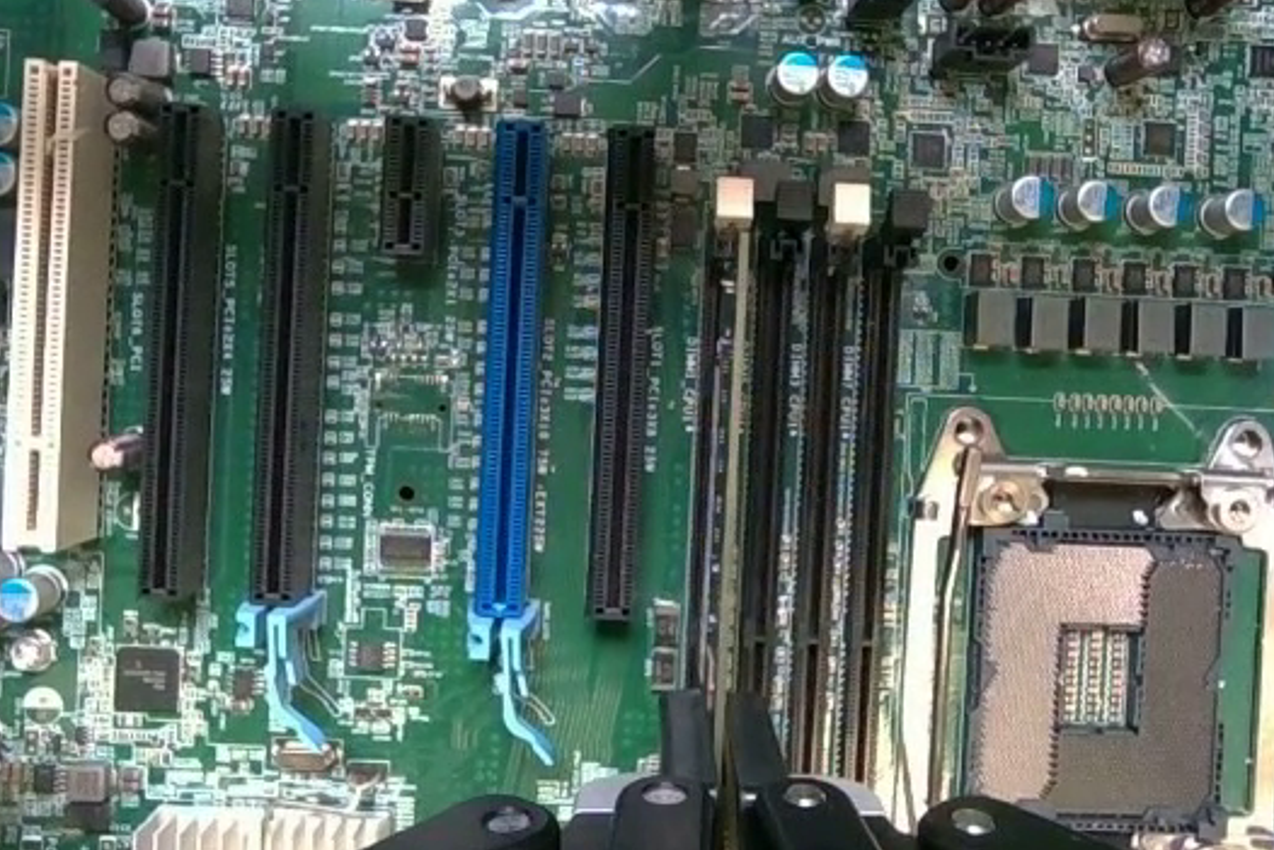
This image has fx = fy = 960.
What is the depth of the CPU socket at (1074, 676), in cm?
19.3
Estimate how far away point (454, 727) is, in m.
0.183
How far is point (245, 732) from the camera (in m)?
0.181
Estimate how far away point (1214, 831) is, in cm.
18.6
